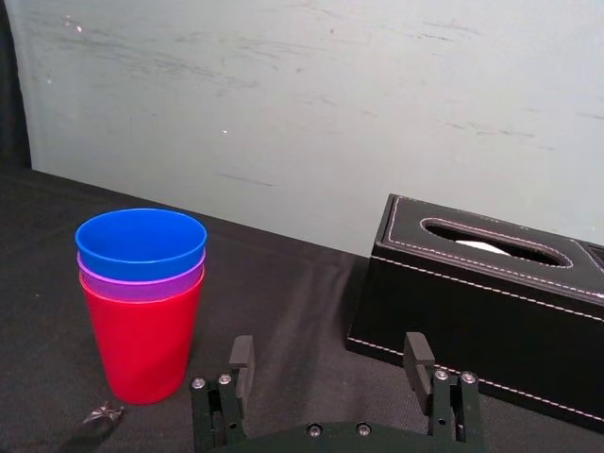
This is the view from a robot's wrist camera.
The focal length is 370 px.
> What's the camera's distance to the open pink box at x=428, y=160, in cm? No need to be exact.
not found
